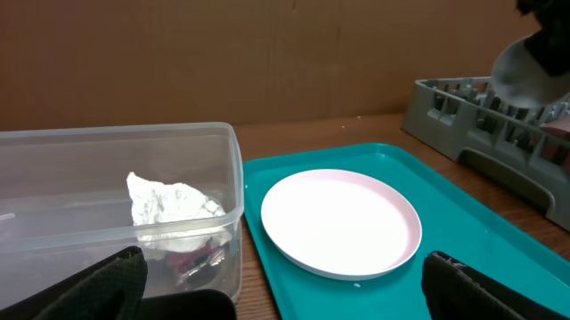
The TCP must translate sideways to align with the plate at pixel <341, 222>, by 7 cm right.
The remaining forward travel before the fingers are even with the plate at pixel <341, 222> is 22 cm.
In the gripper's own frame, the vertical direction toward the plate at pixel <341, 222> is down.
